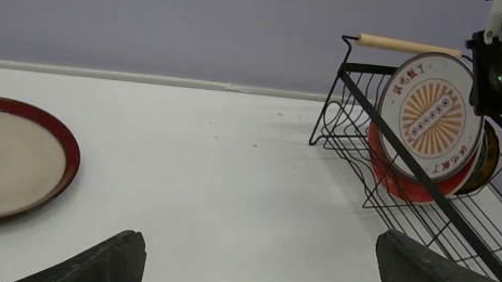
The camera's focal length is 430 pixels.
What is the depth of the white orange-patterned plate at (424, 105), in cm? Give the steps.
Real size ≈ 17.5 cm
Edge pixels: (403, 64), (473, 154)
Apparent size = √((473 - 403)² + (154 - 64)²) = 114 px
Distance = focal length · real size / apparent size = 430 · 17.5 / 114 = 66.0 cm
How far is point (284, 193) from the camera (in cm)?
62.2
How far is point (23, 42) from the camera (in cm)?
63.1
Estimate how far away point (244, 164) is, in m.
0.635
